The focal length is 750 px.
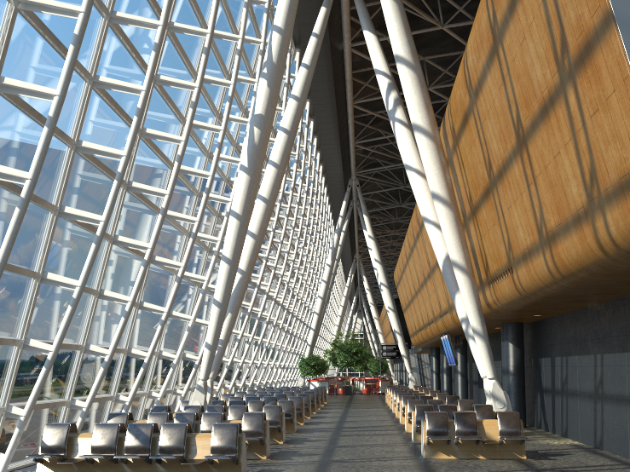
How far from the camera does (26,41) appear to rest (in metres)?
10.5

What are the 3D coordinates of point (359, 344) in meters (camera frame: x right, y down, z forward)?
(3.04, 7.46, 51.25)

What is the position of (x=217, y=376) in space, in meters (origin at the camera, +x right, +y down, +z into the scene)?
(-3.84, 5.53, 29.19)

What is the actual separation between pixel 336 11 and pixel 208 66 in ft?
33.4

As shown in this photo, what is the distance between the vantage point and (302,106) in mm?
22974

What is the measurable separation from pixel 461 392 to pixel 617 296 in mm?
19820

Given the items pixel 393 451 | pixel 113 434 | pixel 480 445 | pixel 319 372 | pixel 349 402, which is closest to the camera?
pixel 113 434

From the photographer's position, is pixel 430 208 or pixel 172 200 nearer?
pixel 172 200

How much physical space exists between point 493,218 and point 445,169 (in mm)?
2951

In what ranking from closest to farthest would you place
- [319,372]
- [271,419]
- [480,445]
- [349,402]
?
[480,445], [271,419], [349,402], [319,372]

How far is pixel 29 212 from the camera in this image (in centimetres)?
1145

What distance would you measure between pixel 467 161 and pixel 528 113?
5241 mm

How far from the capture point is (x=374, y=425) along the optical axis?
2242 cm

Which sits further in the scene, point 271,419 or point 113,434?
point 271,419

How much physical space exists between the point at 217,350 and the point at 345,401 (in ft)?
67.3

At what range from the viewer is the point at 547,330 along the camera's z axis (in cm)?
2009

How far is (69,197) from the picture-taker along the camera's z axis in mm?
12735

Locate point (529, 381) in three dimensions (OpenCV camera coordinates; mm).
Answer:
(6356, 4304, 22161)

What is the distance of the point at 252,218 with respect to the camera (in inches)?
851

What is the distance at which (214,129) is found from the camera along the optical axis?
18.0m

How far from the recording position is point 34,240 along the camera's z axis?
11.8 meters

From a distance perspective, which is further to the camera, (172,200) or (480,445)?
(172,200)

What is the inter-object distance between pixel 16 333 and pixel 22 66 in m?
4.15
